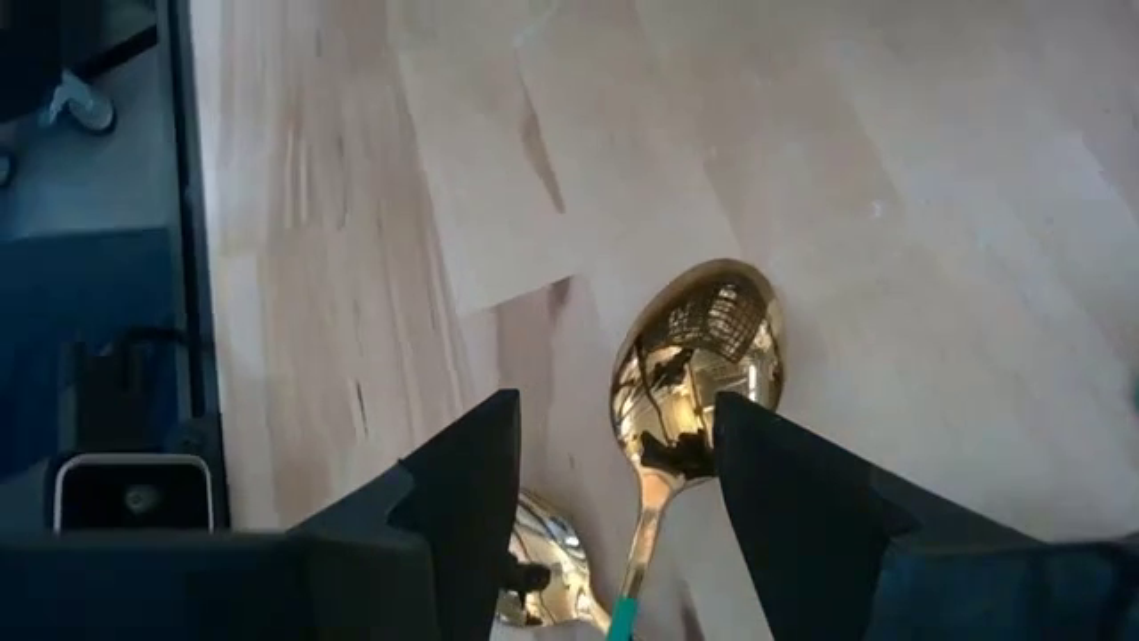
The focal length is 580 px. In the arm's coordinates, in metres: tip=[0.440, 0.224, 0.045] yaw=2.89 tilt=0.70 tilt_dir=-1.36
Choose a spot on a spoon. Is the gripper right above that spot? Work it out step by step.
Spoon: at (702, 348)
Going straight down, the gripper lands at: (663, 427)
Gap right in the image ≈ 0.010 m
Gap up in the image ≈ 0.020 m
Image right, in the arm's axes = (cos(yaw), sin(yaw)) = (cos(2.89), sin(2.89)) = (-0.969, 0.249)
Image up, in the arm's axes = (-sin(yaw), cos(yaw)) = (-0.249, -0.969)
Move = gap right * image right + gap up * image up = 0.010 * (-0.969, 0.249) + 0.020 * (-0.249, -0.969) = (-0.015, -0.017) m
New position = tip + move = (0.440, 0.224) + (-0.015, -0.017) = (0.425, 0.207) m
Length of the move = sqrt((-0.015)^2 + (-0.017)^2) = 0.023 m
Lined up (within 0.02 m)? 0.023 >= 0.02, so no
